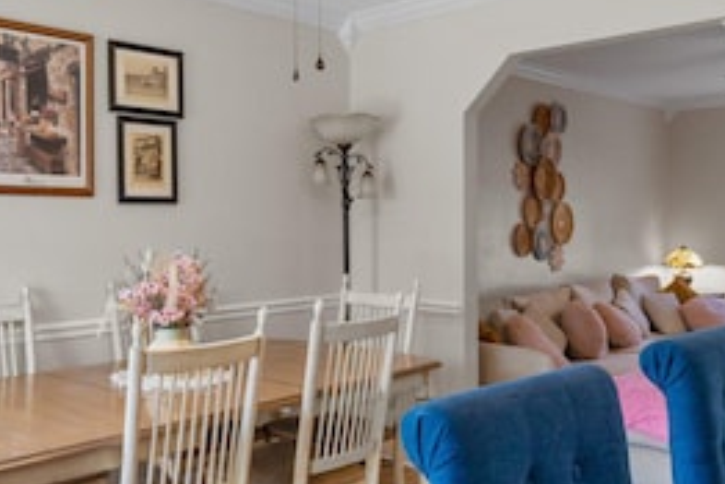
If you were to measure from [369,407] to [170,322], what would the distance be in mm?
730

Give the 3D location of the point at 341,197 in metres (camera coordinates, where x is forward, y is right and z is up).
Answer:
(4.32, -0.13, 0.25)

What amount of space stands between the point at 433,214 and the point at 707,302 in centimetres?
329

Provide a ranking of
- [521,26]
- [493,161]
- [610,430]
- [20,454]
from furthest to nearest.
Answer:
[493,161] > [521,26] > [20,454] > [610,430]

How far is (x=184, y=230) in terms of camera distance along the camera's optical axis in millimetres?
3562

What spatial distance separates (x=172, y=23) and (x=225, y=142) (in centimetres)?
60

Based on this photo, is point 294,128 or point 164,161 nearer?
point 164,161

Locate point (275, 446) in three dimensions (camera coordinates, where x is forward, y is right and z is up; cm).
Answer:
(284, -33, -75)

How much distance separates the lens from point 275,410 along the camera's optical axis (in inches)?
94.7

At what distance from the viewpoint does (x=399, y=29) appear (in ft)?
13.7

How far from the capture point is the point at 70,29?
3146 mm

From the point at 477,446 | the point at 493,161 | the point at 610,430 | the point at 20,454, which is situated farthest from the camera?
the point at 493,161

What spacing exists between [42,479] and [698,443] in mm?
1454

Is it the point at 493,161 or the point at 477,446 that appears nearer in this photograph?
the point at 477,446

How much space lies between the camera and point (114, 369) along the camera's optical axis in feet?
9.39

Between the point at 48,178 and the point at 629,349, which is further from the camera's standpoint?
the point at 629,349

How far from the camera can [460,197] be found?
13.0ft

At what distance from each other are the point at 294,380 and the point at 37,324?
44.8 inches

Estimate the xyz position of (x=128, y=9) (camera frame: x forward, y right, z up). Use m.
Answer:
(3.35, -1.04, 1.02)

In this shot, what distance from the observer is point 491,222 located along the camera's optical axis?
5333mm

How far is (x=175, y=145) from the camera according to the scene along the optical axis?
11.5ft

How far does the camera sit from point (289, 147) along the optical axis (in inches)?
161

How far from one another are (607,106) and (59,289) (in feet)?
15.9
